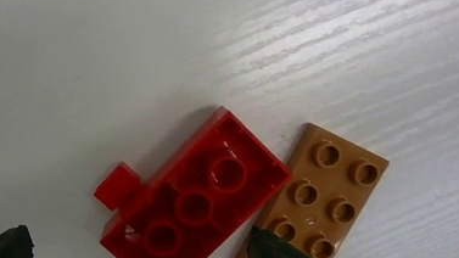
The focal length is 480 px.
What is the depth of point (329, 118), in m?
0.178
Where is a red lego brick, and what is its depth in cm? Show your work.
Pixel: (167, 225)
Endpoints: (116, 256), (248, 131)
Apparent span = √((248 − 116)² + (256 − 131)²) = 182 px
Real span ≈ 6.4 cm
Depth = focal length × real span / apparent span = 480 × 6.4 / 182 = 16.9 cm
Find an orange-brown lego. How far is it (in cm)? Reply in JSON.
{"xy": [313, 213], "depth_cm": 18.0}
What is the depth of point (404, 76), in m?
0.175
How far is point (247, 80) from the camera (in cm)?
17.5
